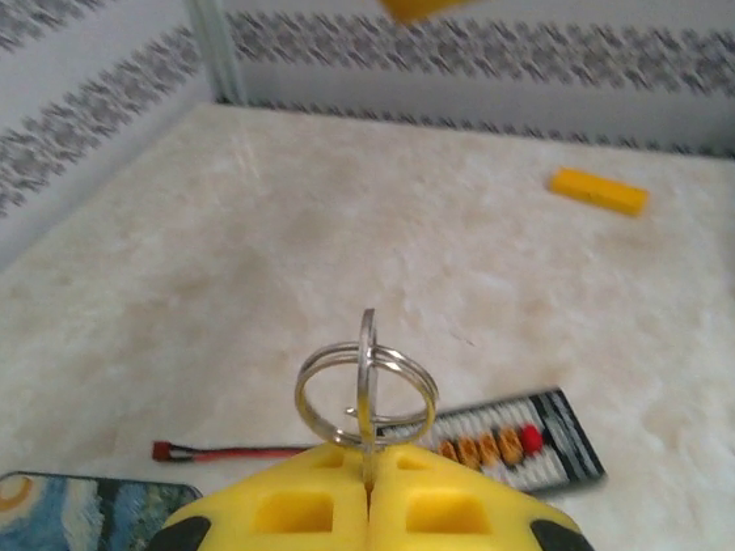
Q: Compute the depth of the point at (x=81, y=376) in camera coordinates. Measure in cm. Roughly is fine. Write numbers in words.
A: Forty-three centimetres.
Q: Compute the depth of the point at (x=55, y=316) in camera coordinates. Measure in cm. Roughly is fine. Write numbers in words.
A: Forty-eight centimetres.
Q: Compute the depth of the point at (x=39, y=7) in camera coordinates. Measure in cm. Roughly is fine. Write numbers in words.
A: Fifty-four centimetres.
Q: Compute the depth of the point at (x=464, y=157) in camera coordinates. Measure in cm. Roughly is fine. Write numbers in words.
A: Sixty-one centimetres.
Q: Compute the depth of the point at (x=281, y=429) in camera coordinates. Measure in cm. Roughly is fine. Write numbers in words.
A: Thirty-eight centimetres.
